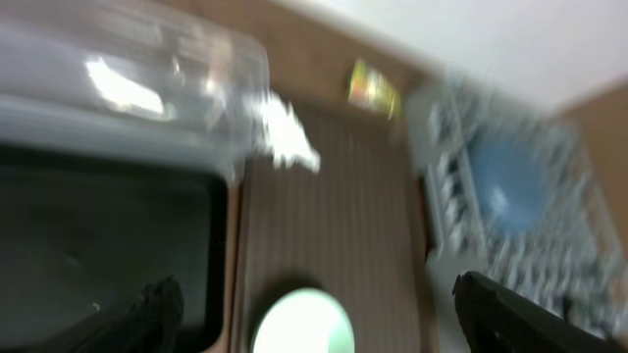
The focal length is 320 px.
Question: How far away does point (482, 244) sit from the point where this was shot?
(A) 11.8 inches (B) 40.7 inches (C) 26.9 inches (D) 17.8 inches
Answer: (D) 17.8 inches

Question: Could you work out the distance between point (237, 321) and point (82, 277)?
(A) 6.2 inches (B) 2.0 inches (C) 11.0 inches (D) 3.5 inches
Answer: (A) 6.2 inches

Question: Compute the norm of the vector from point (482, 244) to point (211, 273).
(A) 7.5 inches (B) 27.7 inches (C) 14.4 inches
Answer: (C) 14.4 inches

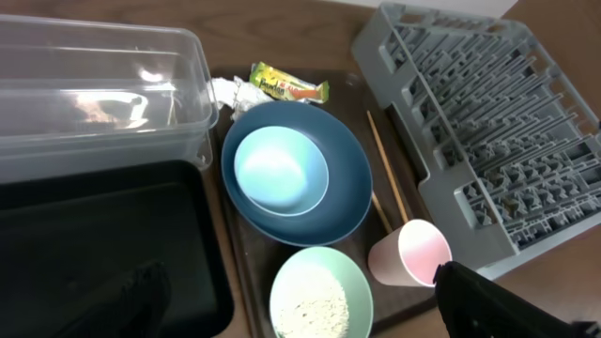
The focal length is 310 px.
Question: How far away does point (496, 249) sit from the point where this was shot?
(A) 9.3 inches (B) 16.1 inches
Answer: (B) 16.1 inches

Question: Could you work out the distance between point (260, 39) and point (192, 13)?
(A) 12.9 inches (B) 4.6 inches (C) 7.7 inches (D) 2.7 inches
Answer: (B) 4.6 inches

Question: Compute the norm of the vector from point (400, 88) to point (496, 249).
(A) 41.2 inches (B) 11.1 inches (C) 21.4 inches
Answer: (B) 11.1 inches

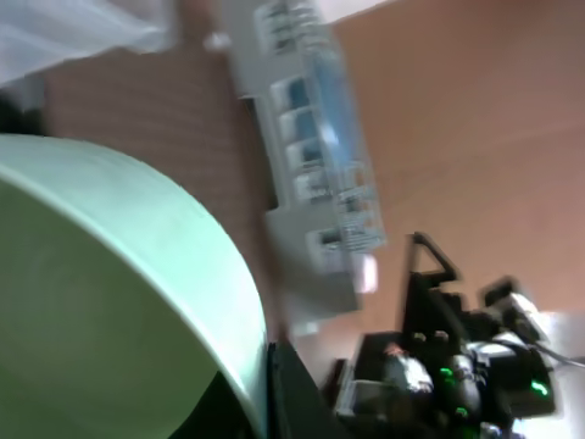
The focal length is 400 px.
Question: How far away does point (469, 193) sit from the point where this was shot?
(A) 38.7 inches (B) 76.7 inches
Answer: (A) 38.7 inches

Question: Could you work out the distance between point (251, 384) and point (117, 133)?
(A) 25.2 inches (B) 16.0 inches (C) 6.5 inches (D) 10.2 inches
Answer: (D) 10.2 inches

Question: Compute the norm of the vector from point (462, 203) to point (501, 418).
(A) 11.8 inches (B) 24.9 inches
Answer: (B) 24.9 inches

